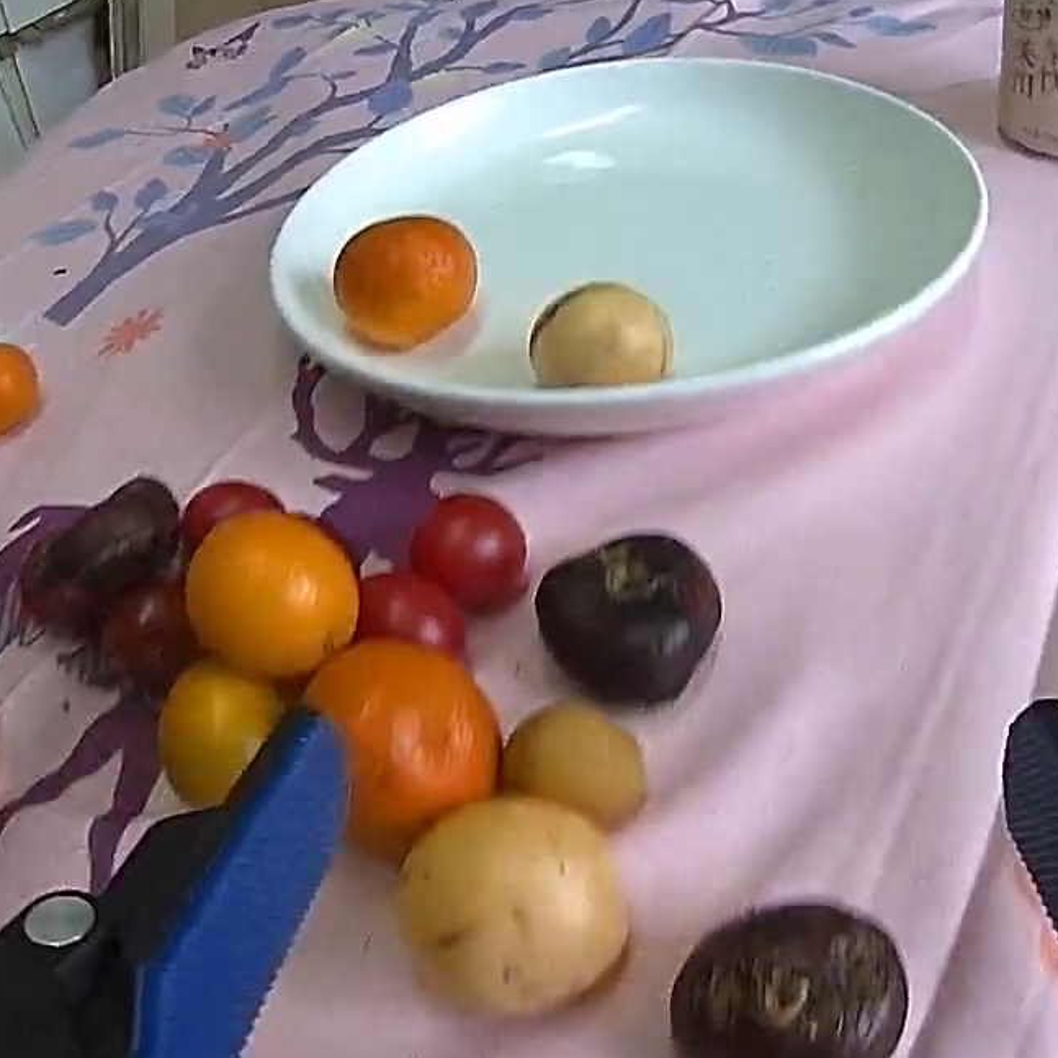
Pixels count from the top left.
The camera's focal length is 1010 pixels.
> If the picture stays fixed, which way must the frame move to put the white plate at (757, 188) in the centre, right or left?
right
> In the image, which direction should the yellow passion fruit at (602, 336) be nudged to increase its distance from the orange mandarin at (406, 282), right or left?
right
